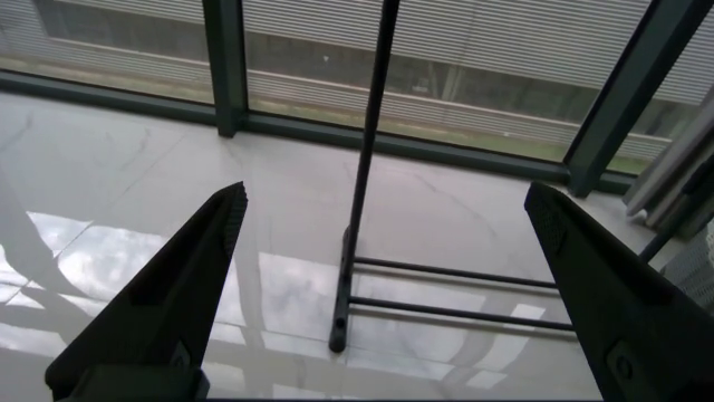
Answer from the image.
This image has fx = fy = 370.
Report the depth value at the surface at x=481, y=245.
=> Around 116 centimetres.
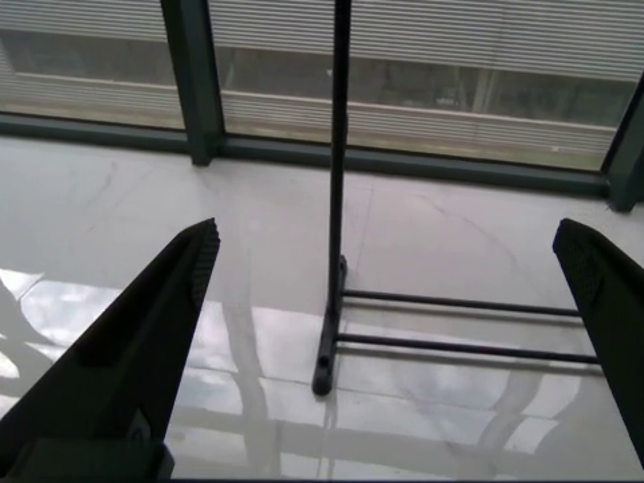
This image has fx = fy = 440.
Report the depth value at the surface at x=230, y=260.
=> Around 118 centimetres.
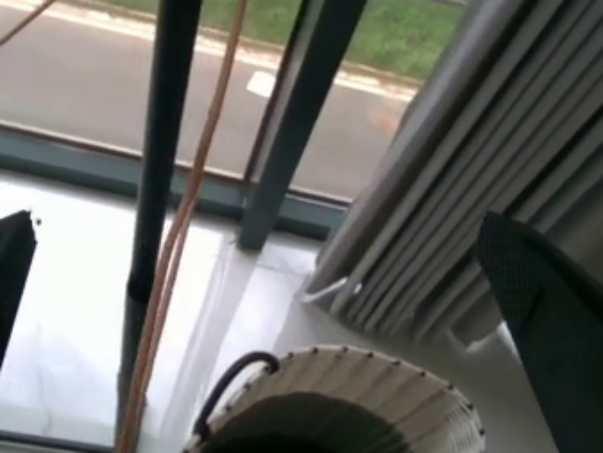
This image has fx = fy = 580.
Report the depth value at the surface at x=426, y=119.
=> Around 94 centimetres.
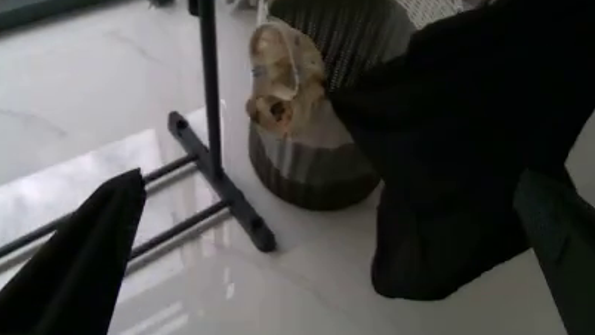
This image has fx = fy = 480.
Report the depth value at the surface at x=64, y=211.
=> Around 94 centimetres.
